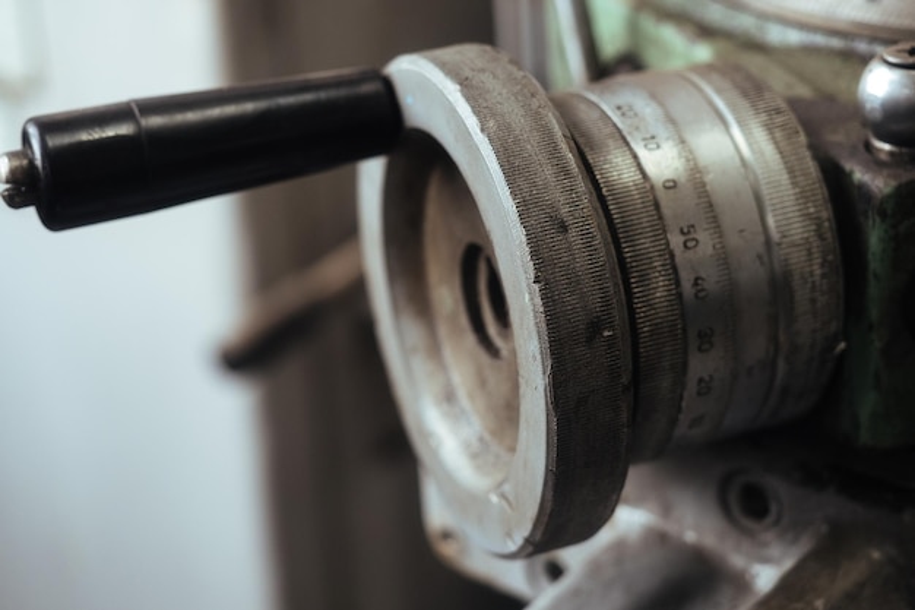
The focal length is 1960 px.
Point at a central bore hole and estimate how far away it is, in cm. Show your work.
Position in the image: (484, 299)
Opposite edges: (472, 243), (497, 357)
Apparent size = √((497 − 472)² + (357 − 243)²) = 117 px
Actual size ≈ 2.7 cm
Depth = focal length × actual size / apparent size = 1960 × 2.7 / 117 = 45.2 cm
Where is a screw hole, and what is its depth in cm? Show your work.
Position in the image: (752, 503)
Opposite edges: (728, 480), (773, 525)
Apparent size = √((773 − 728)² + (525 − 480)²) = 64 px
Actual size ≈ 1.5 cm
Depth = focal length × actual size / apparent size = 1960 × 1.5 / 64 = 45.9 cm
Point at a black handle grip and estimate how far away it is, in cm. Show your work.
Position in the image: (200, 144)
Opposite edges: (5, 193), (396, 106)
Apparent size = √((396 − 5)² + (193 − 106)²) = 401 px
Actual size ≈ 8.5 cm
Depth = focal length × actual size / apparent size = 1960 × 8.5 / 401 = 41.5 cm
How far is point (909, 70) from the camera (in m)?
0.41
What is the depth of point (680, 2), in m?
0.50
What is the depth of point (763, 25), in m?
0.48
